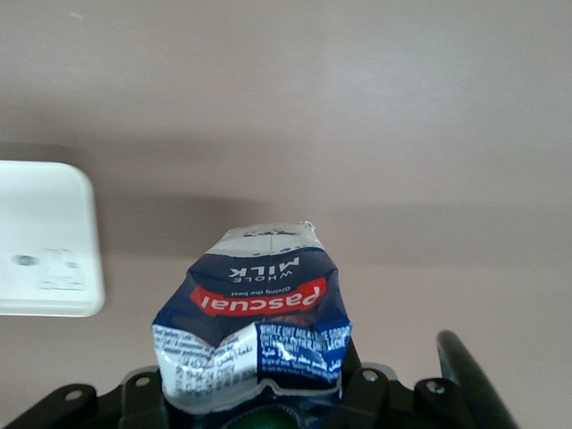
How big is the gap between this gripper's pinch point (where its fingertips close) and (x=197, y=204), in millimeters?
319

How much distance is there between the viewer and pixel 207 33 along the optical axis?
0.396 metres

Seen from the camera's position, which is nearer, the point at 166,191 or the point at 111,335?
the point at 166,191

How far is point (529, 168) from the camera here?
0.447 m

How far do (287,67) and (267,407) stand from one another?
1.256 ft

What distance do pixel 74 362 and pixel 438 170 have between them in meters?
0.600

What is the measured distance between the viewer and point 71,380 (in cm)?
53.6

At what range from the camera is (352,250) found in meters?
0.478

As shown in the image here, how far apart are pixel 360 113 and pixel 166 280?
1.129 ft

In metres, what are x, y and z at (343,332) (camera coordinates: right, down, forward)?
(0.017, 0.037, 0.108)

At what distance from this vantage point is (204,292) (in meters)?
0.126

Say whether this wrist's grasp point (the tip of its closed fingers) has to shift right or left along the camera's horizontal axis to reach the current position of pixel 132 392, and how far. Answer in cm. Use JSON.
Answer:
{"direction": "left", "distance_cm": 3.7}

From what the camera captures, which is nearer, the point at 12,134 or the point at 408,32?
the point at 408,32

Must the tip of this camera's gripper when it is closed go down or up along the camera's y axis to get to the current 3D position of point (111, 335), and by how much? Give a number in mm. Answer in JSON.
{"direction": "down", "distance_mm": 119}

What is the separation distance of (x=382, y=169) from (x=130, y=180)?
1.066ft

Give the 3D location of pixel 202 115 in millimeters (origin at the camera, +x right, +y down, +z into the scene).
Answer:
(-105, -123, 422)

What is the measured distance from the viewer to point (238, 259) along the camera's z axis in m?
0.151

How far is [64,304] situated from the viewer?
0.490 m

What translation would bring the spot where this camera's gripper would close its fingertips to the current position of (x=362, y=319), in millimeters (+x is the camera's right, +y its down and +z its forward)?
(121, 93, 346)

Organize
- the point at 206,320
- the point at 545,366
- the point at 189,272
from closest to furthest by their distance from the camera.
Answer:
the point at 206,320
the point at 189,272
the point at 545,366

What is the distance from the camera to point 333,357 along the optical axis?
10.6 centimetres

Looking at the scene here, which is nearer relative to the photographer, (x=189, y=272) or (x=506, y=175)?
(x=189, y=272)

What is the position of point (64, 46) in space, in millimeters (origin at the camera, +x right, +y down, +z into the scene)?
(-259, -197, 397)

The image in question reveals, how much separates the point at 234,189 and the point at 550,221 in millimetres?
432

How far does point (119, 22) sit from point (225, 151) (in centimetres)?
18.6

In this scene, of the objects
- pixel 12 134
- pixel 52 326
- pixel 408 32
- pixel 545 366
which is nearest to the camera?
pixel 408 32

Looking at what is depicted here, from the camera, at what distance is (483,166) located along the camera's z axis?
1.461 feet
